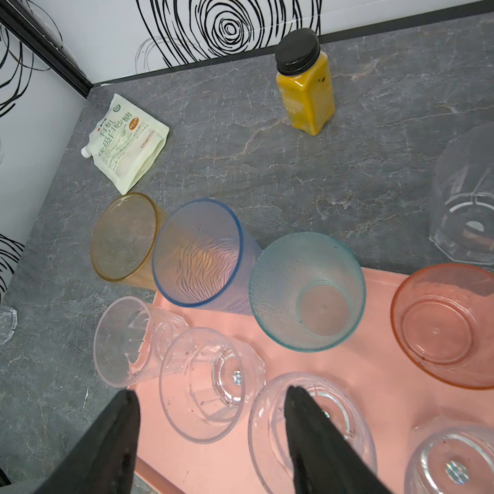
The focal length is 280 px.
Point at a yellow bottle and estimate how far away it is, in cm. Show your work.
Position in the image: (304, 70)
Endpoints: (278, 86), (330, 78)
Size in pixels = √((330 - 278)² + (86 - 78)²) = 53 px
Actual size ≈ 5.6 cm
Depth = focal length × actual size / size in pixels = 280 × 5.6 / 53 = 29.6 cm
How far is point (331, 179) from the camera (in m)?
0.332
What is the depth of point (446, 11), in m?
0.337
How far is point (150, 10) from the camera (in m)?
0.501
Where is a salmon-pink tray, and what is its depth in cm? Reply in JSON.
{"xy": [399, 397], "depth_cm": 24.3}
